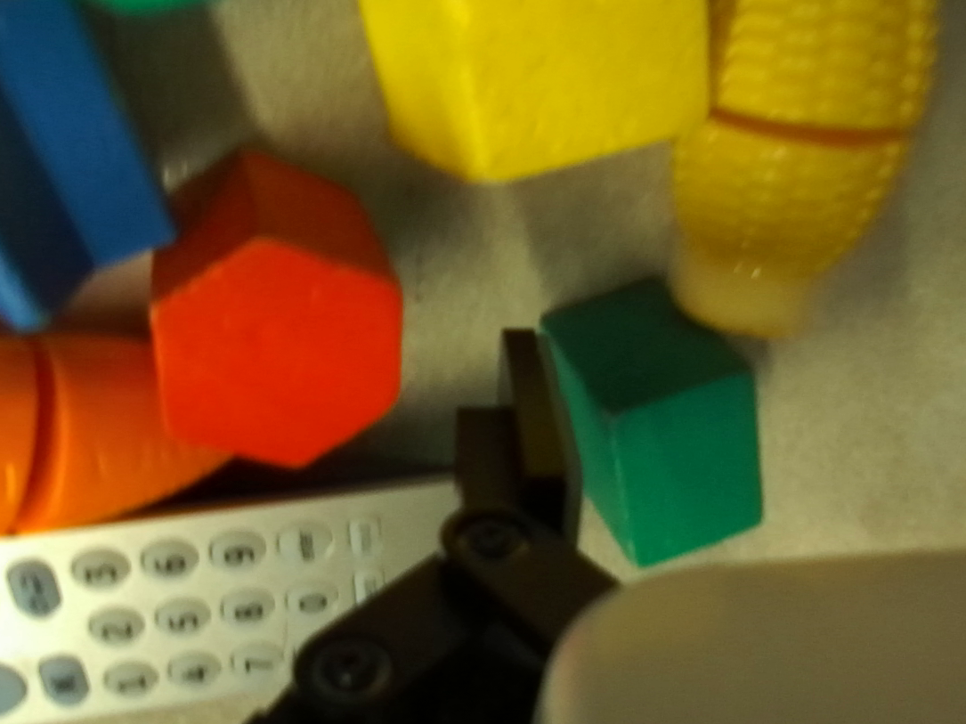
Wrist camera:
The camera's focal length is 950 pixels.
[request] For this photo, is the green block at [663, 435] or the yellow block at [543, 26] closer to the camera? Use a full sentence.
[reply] Of the yellow block at [543, 26] and the green block at [663, 435], the one nearer the lens is the yellow block.
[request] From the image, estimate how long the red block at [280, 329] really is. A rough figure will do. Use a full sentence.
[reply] Measured along its longest side, the red block at [280, 329] is about 0.05 meters.
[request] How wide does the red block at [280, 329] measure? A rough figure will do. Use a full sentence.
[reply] The real width of the red block at [280, 329] is roughly 0.04 meters.
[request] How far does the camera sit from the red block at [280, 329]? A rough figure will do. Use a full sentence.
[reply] Looking through the camera, the red block at [280, 329] is about 0.14 meters away.
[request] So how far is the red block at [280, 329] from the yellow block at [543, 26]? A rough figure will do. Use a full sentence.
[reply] The distance of the red block at [280, 329] from the yellow block at [543, 26] is about 0.06 meters.
